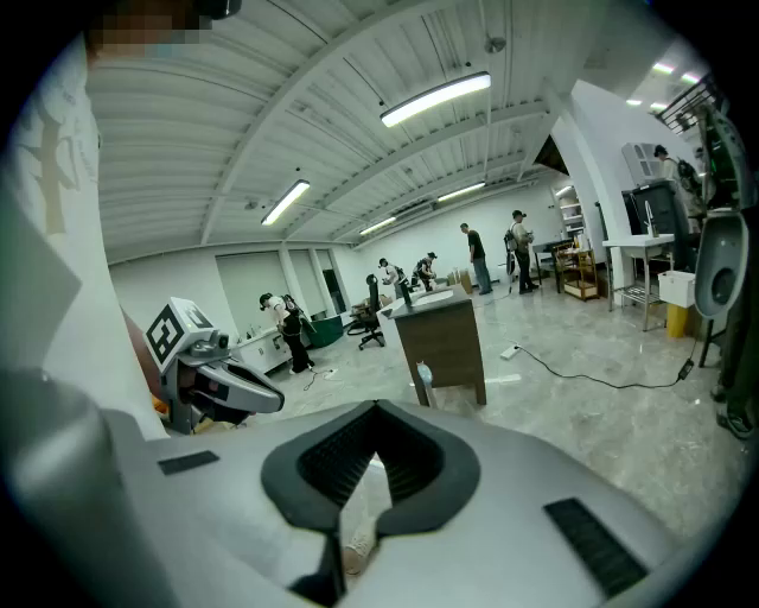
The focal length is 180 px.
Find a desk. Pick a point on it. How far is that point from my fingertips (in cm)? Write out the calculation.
Where the fingertips would meet: pixel (369, 395), depth ≈ 10.7 cm
Desk: pixel (441, 337), depth ≈ 99.8 cm
Ahead = object depth − fingertip depth = 99.8 − 10.7 = 89.1 cm
Right of the fingertips ≈ 35.8 cm
Down from the fingertips ≈ 10.0 cm
Total distance = √(ahead² + right² + down²) = √(89.1² + 35.8² + 10.0²) = 96.5 cm
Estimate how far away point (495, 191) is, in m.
3.63
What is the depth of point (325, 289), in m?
4.62
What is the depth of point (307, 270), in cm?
433.1
